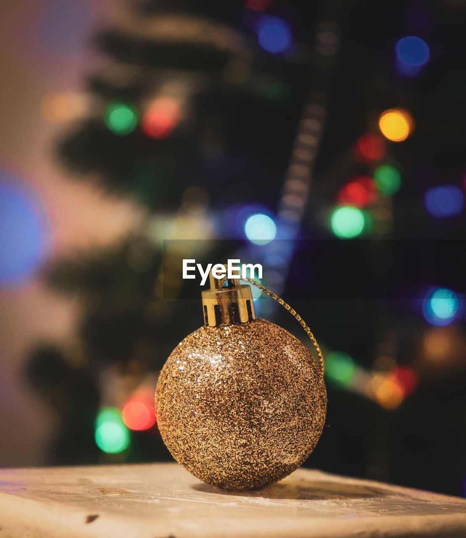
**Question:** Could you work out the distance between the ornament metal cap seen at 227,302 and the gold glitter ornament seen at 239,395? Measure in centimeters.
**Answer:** 2.2 centimetres or so.

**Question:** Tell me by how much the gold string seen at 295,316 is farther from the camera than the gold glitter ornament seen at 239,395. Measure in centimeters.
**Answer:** It's 3.4 centimetres farther away.

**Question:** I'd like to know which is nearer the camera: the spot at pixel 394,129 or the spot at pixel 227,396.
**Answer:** Going with the spot at pixel 227,396.

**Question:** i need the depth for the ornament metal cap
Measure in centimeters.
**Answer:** I'd say 19.2 centimetres.

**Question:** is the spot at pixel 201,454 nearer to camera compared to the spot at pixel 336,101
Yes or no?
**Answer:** yes

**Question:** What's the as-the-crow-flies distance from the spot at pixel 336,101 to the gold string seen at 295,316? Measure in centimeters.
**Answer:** They're about 12.0 centimetres apart.

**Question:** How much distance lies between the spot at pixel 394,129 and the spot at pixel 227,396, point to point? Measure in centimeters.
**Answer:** Looks like 14.6 centimetres.

